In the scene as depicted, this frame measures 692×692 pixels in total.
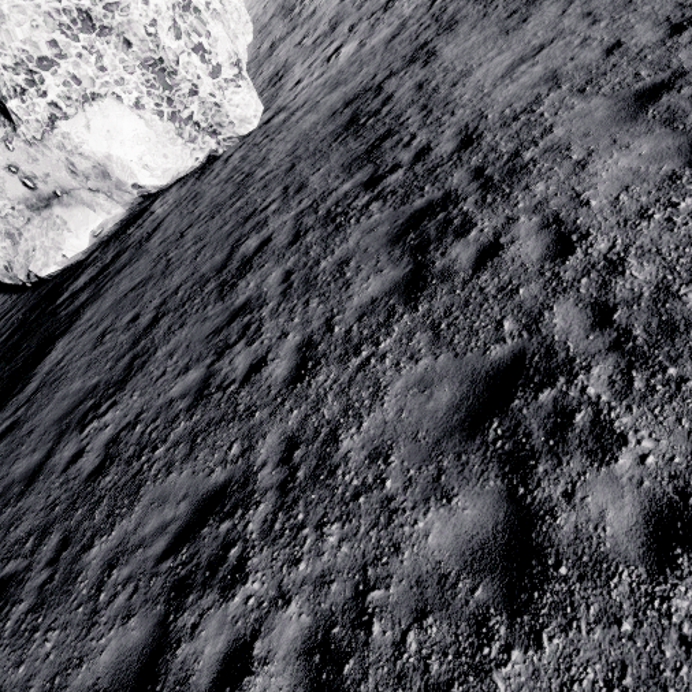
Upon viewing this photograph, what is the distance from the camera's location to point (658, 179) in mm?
5563

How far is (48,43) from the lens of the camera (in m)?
13.2

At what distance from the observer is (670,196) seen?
208 inches

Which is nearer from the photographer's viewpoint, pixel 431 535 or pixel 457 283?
pixel 431 535

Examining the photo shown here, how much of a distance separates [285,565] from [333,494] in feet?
2.86

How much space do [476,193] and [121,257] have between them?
44.4 ft

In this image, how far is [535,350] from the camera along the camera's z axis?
16.0 ft

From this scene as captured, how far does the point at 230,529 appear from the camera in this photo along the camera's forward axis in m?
5.48

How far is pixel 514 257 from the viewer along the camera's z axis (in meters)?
5.97

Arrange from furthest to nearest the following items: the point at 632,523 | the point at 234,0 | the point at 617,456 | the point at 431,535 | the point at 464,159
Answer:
1. the point at 234,0
2. the point at 464,159
3. the point at 431,535
4. the point at 617,456
5. the point at 632,523

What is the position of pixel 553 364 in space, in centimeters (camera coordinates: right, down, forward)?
(226, 20, 465)

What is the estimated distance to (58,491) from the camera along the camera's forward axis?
8.07 m

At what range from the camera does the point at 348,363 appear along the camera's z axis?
6.33 metres

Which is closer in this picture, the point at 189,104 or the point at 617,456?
the point at 617,456

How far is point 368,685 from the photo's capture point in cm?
368

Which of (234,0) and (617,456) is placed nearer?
(617,456)

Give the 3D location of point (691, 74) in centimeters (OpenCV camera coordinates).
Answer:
(550, -432, 661)

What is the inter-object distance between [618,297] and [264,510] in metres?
4.82

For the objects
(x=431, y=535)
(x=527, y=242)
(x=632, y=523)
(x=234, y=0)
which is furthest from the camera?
(x=234, y=0)

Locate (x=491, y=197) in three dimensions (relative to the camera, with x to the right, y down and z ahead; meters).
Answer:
(2.43, -2.47, 7.10)

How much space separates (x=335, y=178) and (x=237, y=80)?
26.7ft

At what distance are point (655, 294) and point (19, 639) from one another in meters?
9.01

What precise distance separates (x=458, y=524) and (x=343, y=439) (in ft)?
5.94
